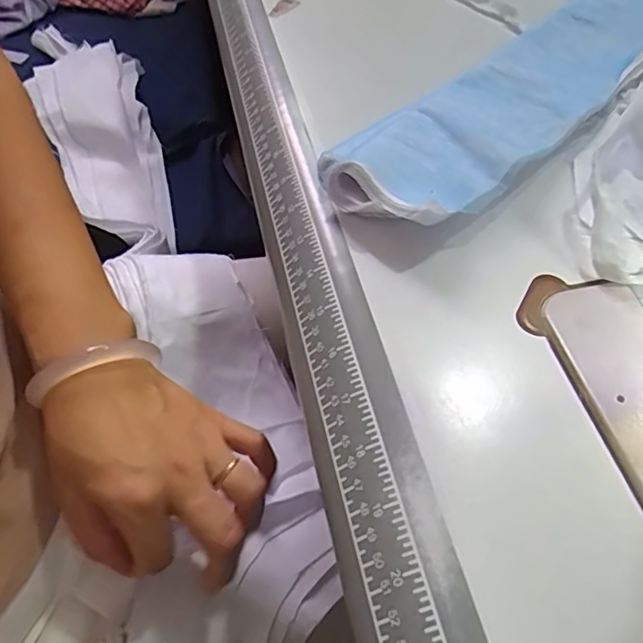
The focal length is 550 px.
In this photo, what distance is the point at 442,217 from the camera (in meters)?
0.280

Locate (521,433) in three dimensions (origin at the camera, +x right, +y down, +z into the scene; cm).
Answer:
(8.8, 5.0, 23.7)

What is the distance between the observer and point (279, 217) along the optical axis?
32.3cm

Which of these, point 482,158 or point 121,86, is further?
point 121,86

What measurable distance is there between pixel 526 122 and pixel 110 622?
385 mm

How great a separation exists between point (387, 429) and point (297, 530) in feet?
0.538

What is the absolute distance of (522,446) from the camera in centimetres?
23.5

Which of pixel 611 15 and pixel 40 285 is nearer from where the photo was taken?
pixel 40 285

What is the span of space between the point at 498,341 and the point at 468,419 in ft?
0.137

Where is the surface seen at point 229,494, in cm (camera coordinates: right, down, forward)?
(-4.7, 9.0, 28.5)

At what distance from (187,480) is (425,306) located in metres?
0.147

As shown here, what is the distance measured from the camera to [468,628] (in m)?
0.187

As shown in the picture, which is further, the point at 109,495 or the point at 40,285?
the point at 40,285

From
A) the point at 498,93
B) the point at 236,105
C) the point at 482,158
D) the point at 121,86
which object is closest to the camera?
the point at 482,158

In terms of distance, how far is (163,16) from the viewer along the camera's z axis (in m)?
1.011

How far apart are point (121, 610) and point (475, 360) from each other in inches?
9.66

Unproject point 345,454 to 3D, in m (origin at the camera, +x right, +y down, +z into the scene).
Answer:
(0.011, 0.057, 0.235)

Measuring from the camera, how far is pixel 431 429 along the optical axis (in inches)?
9.64

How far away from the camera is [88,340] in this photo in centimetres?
28.8

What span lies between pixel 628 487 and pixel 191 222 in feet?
2.100

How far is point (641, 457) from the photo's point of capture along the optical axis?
0.221 m

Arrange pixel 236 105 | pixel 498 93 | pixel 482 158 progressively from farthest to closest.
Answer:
pixel 236 105
pixel 498 93
pixel 482 158

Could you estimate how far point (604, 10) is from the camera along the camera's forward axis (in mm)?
417
